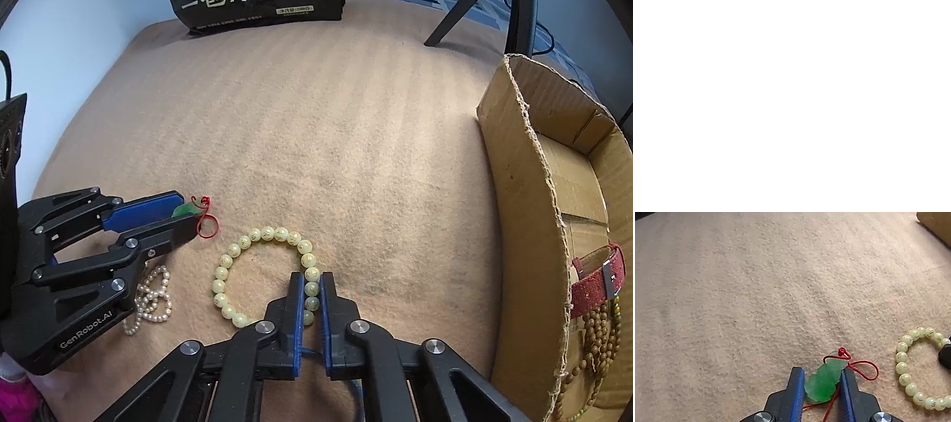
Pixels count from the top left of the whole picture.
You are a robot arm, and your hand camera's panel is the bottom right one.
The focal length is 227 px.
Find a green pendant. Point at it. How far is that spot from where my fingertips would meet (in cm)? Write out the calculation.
Where the fingertips would meet: pixel (820, 376), depth: about 13.1 cm
Green pendant: pixel (825, 380), depth: about 12.3 cm
Ahead = object depth - fingertip depth = 12.3 - 13.1 = -0.8 cm
Right of the fingertips: about 0.3 cm
Down from the fingertips: about 0.0 cm
Distance = sqrt(ahead^2 + right^2 + down^2) = sqrt((-0.8)^2 + 0.3^2 + 0.0^2) = 0.9 cm
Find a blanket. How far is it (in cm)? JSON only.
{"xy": [709, 306], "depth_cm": 14.2}
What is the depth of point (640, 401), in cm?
9.8
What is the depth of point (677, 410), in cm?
10.2
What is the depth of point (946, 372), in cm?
13.5
